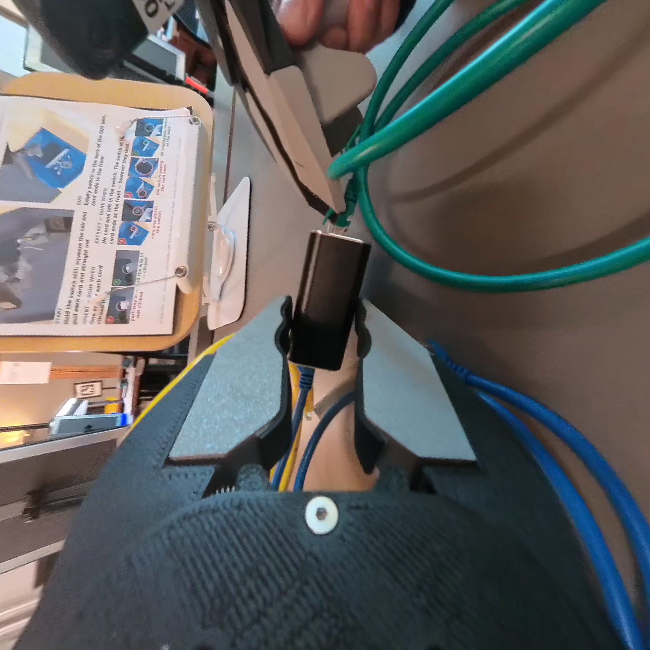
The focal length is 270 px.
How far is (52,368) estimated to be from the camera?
371.0 centimetres

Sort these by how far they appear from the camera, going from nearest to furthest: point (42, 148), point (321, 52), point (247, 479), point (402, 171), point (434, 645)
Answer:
point (434, 645), point (247, 479), point (321, 52), point (402, 171), point (42, 148)

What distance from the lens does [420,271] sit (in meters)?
0.120

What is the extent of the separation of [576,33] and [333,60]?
10.5cm

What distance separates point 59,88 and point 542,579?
1.824 ft

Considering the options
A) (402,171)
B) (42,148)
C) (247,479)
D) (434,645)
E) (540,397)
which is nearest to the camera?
(434,645)

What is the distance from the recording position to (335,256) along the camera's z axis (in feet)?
0.389

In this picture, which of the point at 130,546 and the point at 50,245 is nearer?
the point at 130,546

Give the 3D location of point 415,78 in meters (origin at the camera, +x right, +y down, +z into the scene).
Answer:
(0.051, -0.140, 0.154)

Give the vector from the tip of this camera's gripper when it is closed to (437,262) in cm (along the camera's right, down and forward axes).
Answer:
(6.5, -2.1, 0.5)

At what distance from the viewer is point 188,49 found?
80.02 inches

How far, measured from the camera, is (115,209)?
30.2cm

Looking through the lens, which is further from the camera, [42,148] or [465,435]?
[42,148]

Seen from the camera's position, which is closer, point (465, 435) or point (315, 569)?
point (315, 569)

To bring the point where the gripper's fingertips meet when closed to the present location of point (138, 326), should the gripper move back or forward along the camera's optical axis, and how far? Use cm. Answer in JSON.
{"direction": "forward", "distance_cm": 12.4}

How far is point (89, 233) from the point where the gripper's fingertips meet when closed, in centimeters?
30.0

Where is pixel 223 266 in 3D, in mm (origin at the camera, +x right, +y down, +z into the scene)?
(-163, -95, 439)

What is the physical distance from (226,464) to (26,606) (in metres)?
6.632

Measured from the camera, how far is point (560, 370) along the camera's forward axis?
0.110m

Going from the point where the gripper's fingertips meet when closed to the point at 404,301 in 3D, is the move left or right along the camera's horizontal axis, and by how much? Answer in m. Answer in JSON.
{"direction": "right", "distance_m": 0.050}

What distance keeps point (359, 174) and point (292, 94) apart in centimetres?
4.5

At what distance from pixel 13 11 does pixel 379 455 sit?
266.33 inches

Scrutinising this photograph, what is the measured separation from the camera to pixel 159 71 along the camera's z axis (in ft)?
2.356

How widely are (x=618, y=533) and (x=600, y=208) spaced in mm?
117

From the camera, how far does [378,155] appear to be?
3.14 inches

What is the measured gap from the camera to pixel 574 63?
0.381ft

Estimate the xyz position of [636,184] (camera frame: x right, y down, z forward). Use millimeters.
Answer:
(112, -51, 98)
